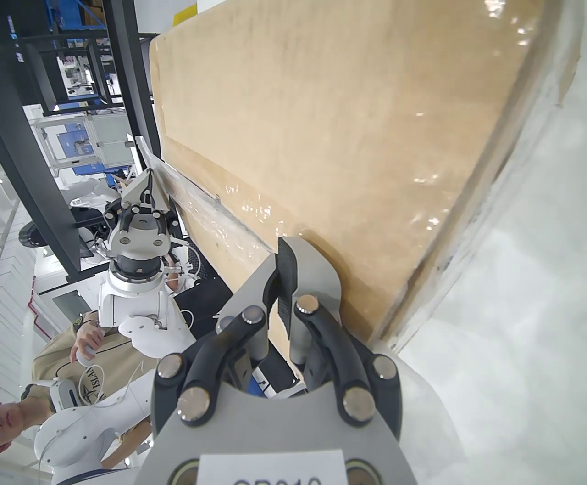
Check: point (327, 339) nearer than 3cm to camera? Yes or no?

No.

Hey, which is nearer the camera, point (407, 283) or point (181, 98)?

Point (407, 283).

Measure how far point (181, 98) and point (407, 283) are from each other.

21.9cm.

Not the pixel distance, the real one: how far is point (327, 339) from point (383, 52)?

9.0cm.

